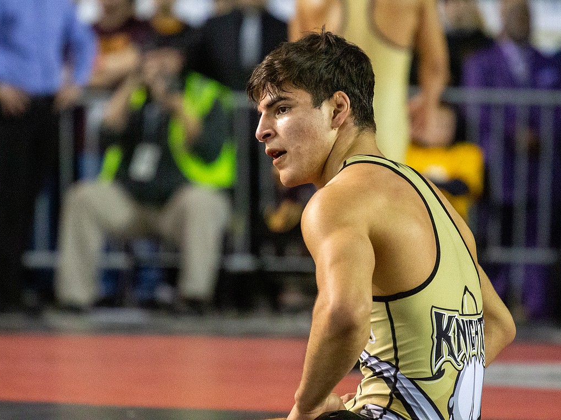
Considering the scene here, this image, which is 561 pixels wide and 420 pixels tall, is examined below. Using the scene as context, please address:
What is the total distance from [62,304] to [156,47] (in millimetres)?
2117

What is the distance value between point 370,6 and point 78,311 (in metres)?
4.65

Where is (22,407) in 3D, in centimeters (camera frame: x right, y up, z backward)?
(-94, -72, -642)

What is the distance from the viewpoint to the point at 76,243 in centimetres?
1269

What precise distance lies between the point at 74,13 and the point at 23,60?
0.64 m

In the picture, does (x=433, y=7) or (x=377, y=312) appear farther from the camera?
(x=433, y=7)

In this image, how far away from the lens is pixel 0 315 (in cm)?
1218

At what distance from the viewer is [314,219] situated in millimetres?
3352

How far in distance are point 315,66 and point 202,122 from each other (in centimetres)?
929

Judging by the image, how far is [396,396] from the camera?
3.61 meters

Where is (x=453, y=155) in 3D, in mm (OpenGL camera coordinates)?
(1238, 389, -12618)

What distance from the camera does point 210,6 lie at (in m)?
16.9

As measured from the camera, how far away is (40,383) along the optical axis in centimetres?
767

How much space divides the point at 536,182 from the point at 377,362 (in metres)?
10.5

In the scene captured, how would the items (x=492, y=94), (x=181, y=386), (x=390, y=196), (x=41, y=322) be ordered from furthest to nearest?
(x=492, y=94), (x=41, y=322), (x=181, y=386), (x=390, y=196)

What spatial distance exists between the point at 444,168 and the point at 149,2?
15.7 feet

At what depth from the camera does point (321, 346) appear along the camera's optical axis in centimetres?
324

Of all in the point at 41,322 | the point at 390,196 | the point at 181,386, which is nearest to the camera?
the point at 390,196

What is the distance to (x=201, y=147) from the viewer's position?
1289 cm

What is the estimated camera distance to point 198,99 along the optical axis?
13067mm

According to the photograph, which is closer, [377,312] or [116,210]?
[377,312]

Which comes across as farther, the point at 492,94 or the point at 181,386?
the point at 492,94

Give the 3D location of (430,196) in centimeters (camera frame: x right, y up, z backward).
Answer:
(32, 3, -371)
